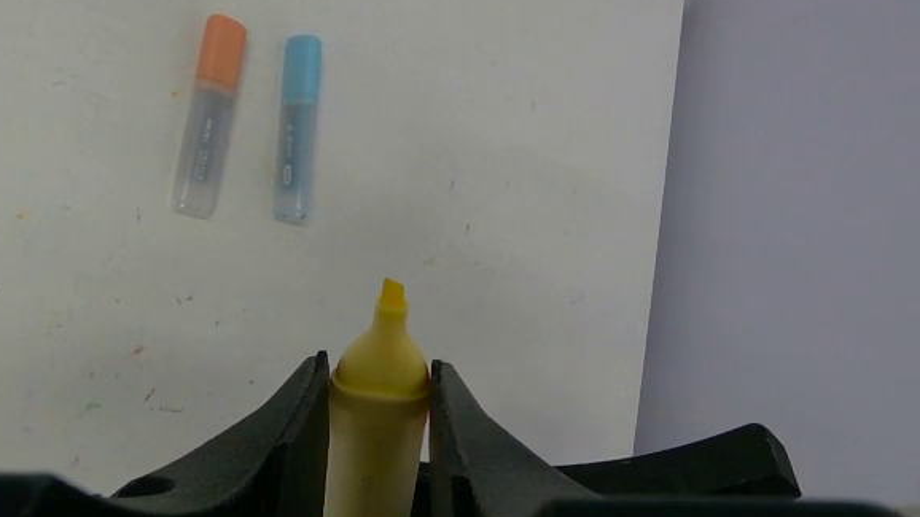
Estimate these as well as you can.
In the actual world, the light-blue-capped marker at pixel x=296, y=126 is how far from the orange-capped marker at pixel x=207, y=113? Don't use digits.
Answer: six centimetres
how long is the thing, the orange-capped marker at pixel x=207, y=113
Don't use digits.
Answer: twelve centimetres
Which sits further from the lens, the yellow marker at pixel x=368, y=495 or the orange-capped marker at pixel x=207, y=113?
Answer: the orange-capped marker
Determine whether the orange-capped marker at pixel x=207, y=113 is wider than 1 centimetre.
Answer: yes
